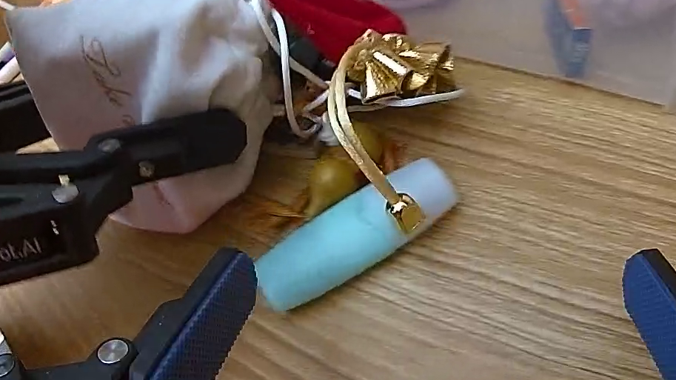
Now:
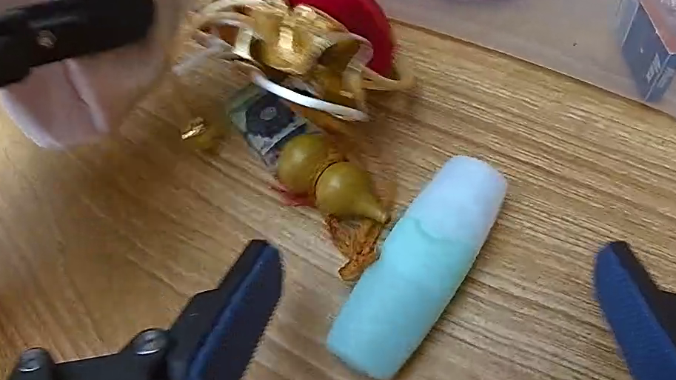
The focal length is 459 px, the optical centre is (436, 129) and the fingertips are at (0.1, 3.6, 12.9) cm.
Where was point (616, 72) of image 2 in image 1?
[539, 54]
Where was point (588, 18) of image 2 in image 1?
[514, 8]
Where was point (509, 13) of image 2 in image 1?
[443, 15]
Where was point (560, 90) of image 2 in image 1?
[488, 78]
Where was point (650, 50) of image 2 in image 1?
[562, 28]
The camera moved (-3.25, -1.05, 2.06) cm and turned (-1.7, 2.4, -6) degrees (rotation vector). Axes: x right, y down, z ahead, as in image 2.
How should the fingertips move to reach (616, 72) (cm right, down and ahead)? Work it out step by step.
In image 1: (539, 54)
Lens distortion: too large to triangulate
Estimated depth ≈ 16.3 cm
Right of the camera ≈ 6.8 cm
Down from the camera ≈ -2.2 cm
Offset = (right, down, depth) − fingertips = (6.8, -2.2, 16.3) − (0.1, 3.6, 12.9) = (6.7, -5.8, 3.4) cm
If I closed now, would that point be between the fingertips? no
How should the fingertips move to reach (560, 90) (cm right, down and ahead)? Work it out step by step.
In image 1: (488, 78)
Lens distortion: small
With the camera's turn undone = (488, 78) rotated by (1.7, -2.4, 6) degrees = (475, 69)
Parallax in x = 475 − 560 = -85 px
Pixels from centre = 475 − 436 = 39 px
Depth = (focal length × move right − pixels from centre × move ahead) / parallax = (459 × (-3.25) − 39 × 2.06) / (-85) = (-1491.75 − 80.34) / (-85) = -1572.09 / (-85) = 18.5 cm
Right of the camera = (x − centre x) × depth / focal length = (560 − 436) × 18.5 / 459 = 5.0 cm
Down from the camera = (y − centre y) × depth / focal length = (90 − 129) × 18.5 / 459 = -1.6 cm
Offset = (right, down, depth) − fingertips = (5.0, -1.6, 18.5) − (0.1, 3.6, 12.9) = (4.9, -5.2, 5.6) cm
If I closed now, would that point be between the fingertips? no
